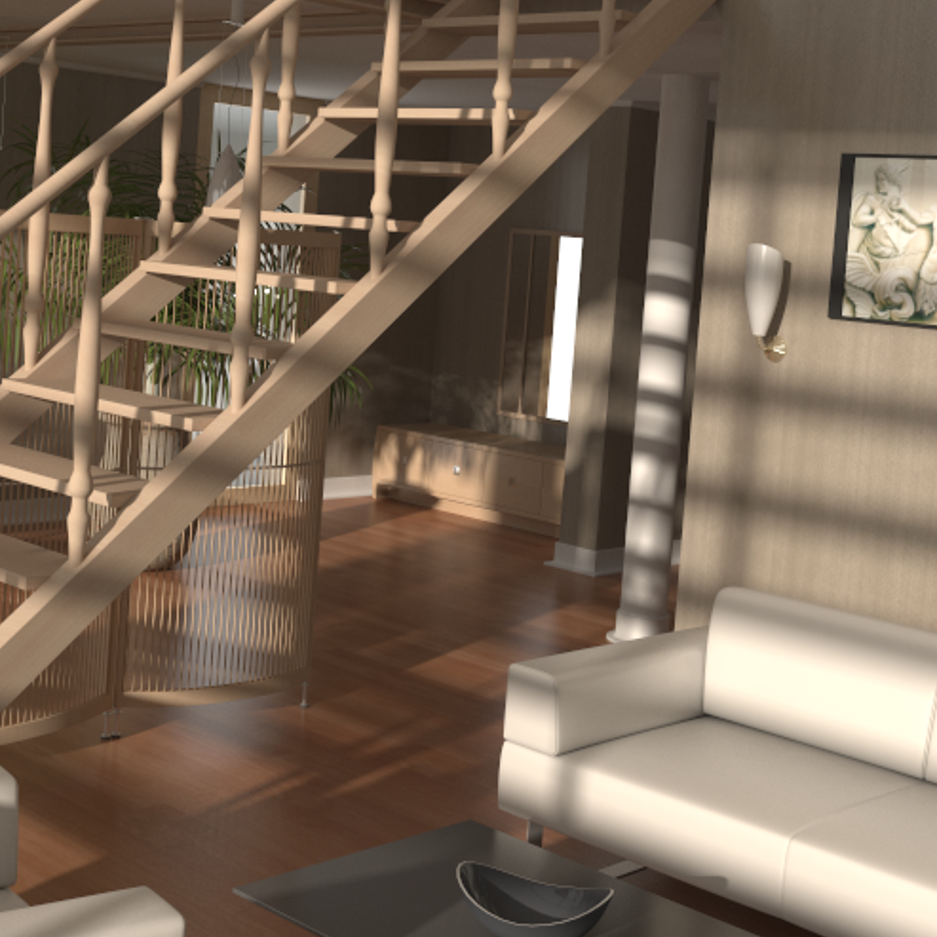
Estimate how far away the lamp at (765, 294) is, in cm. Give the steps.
Edge pixels: (769, 245), (768, 358)
Actual span ≈ 34.0 cm
Apparent span = sqrt((769 - 768)^2 + (358 - 245)^2) = 113 px
Focal length ≈ 1690 px
Distance from the camera = focal length * actual span / apparent span = 1690 * 34.0 / 113 = 508.5 cm
